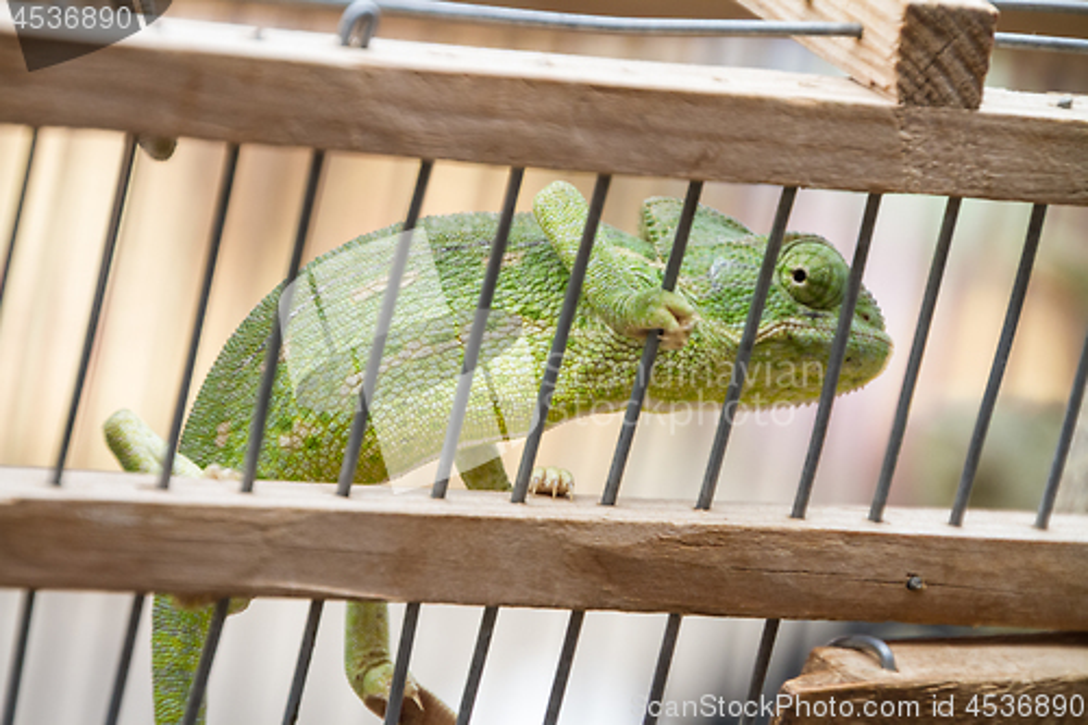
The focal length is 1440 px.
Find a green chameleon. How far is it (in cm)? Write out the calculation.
Position in the image: (499, 379)
Opposite edges: (127, 464), (832, 249)
Apparent size = √((832 − 127)² + (464 − 249)²) = 737 px
Real size ≈ 15.5 cm
Depth = focal length × real size ÷ apparent size = 1440 × 15.5 ÷ 737 = 30.3 cm
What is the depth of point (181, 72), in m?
0.227
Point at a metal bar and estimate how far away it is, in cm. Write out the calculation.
Position in the image: (96, 299)
Opposite edges: (57, 482), (131, 133)
Apparent size = √((131 − 57)² + (482 − 133)²) = 357 px
Real size ≈ 5.8 cm
Depth = focal length × real size ÷ apparent size = 1440 × 5.8 ÷ 357 = 23.4 cm
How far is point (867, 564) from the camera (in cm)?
27.3
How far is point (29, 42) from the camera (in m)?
0.222
